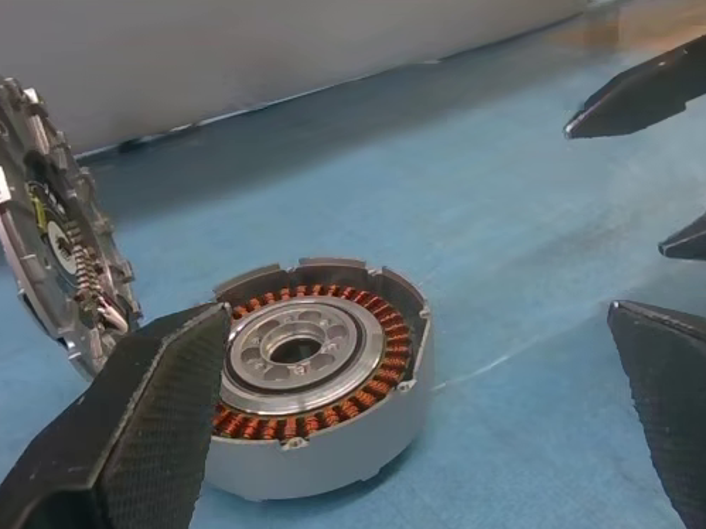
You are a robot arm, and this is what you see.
(1) Work out how far the point at (x=21, y=405) is from the camera's viewpoint.
(1) 679 millimetres
(2) 227 millimetres
(3) 393 millimetres
Solution: (2)
(2) Is the point at (x=195, y=357) or is the point at (x=384, y=207) the farther one from the camera?
(1) the point at (x=195, y=357)
(2) the point at (x=384, y=207)
Solution: (2)
(3) how far the point at (x=382, y=181) from the point at (x=279, y=228)
(1) 37 millimetres
(2) 80 millimetres
Solution: (2)
(4) Looking at this photo, what's the depth of the point at (x=382, y=181)?
(1) 372 millimetres
(2) 224 millimetres
Solution: (1)
